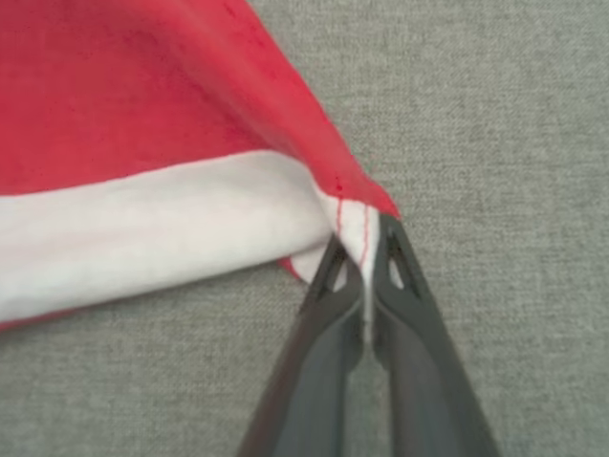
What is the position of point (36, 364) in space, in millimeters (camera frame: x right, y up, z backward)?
(-58, -30, -110)

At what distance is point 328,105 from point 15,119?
0.269 feet

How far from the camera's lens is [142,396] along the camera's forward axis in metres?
0.105

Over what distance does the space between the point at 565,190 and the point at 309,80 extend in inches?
2.76

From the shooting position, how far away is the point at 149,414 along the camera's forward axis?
0.341 ft

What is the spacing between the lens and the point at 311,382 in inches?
2.63

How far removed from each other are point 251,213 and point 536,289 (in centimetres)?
6.6

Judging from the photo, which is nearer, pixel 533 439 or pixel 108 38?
pixel 533 439

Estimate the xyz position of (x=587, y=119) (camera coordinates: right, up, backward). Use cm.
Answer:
(7.2, 2.7, -11.1)

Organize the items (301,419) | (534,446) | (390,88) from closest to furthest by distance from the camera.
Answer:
(301,419) → (534,446) → (390,88)

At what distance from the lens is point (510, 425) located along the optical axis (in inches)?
3.68

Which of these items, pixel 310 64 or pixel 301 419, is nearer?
pixel 301 419

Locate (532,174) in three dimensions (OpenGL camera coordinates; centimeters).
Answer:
(5.5, 1.3, -10.8)

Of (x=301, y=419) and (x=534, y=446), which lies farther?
(x=534, y=446)

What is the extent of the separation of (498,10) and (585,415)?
4.15 inches

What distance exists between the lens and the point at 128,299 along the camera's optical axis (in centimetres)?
11.1

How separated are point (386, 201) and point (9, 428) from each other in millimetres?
94

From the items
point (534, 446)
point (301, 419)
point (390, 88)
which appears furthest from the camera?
point (390, 88)

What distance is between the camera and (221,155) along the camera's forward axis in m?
0.117

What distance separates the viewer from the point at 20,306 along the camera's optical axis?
111 mm

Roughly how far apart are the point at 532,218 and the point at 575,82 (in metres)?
0.042

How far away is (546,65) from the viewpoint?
11.7cm

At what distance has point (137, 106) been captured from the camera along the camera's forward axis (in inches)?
4.80
